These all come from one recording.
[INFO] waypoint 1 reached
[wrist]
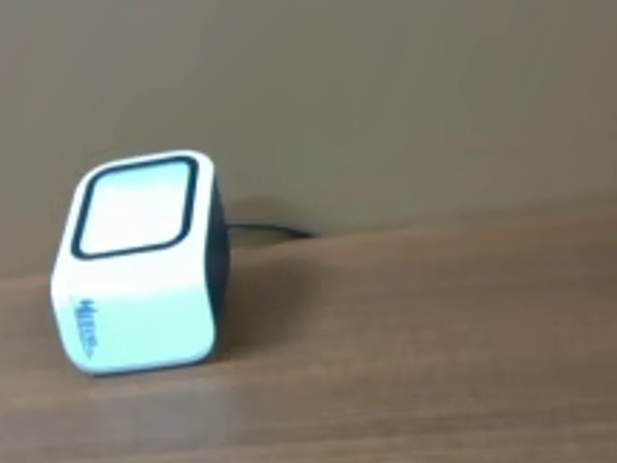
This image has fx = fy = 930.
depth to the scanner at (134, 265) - 502mm.
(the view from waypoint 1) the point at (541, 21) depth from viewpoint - 557mm.
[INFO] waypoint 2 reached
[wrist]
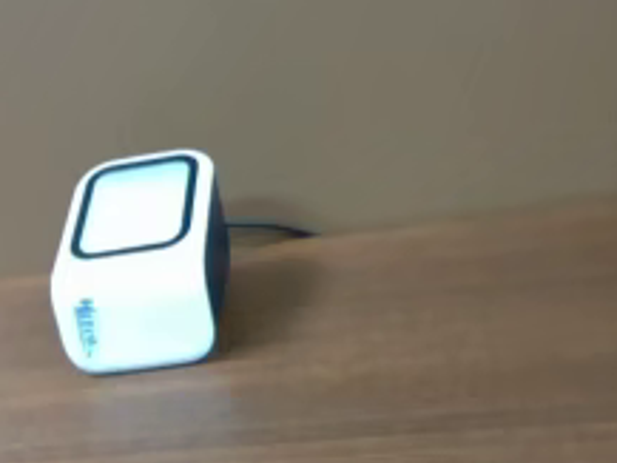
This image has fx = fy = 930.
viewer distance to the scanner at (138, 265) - 501mm.
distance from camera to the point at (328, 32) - 577mm.
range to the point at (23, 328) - 597mm.
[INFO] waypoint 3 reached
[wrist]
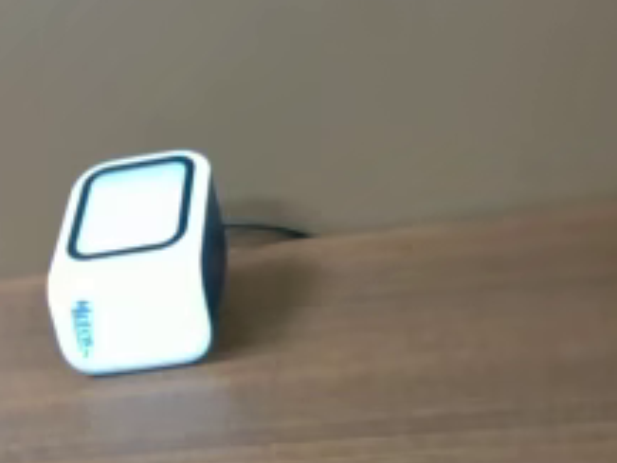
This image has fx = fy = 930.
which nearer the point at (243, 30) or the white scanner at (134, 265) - The white scanner at (134, 265).
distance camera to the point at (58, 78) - 610mm.
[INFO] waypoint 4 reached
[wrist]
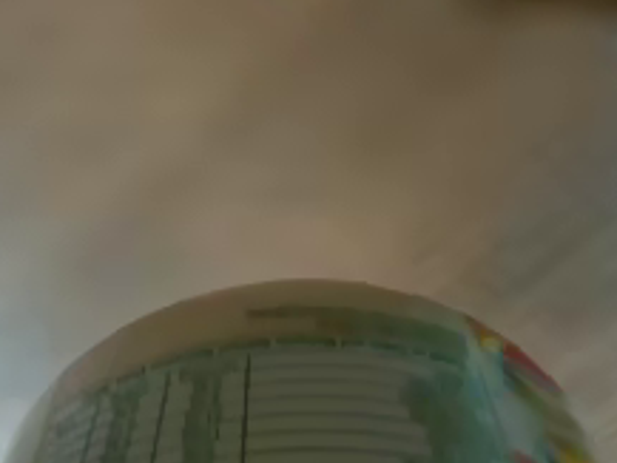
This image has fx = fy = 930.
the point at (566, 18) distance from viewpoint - 162mm.
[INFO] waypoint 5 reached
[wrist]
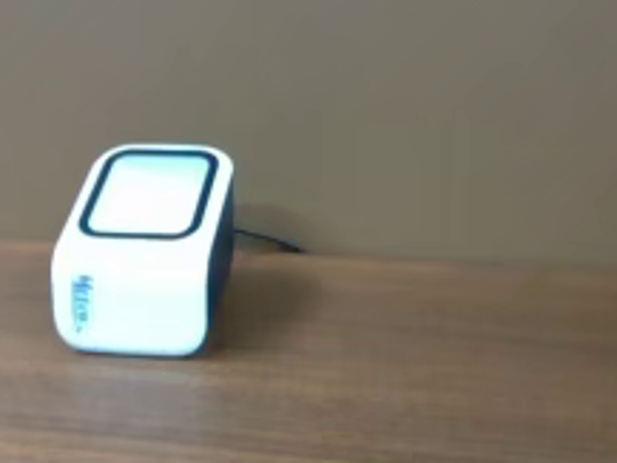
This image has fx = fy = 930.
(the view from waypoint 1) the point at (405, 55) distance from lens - 577mm.
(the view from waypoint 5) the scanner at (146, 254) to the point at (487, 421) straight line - 202mm.
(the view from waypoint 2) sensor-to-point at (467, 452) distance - 396mm.
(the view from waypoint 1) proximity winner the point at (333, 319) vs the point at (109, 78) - The point at (333, 319).
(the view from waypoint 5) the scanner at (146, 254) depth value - 505mm.
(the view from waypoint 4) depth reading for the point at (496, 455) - 77mm.
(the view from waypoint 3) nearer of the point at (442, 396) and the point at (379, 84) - The point at (442, 396).
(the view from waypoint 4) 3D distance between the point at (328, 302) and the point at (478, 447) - 22mm.
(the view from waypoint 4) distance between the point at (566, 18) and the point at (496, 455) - 105mm.
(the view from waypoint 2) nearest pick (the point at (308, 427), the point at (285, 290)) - The point at (308, 427).
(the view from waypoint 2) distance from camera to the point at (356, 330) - 509mm.
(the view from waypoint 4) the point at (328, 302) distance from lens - 91mm.
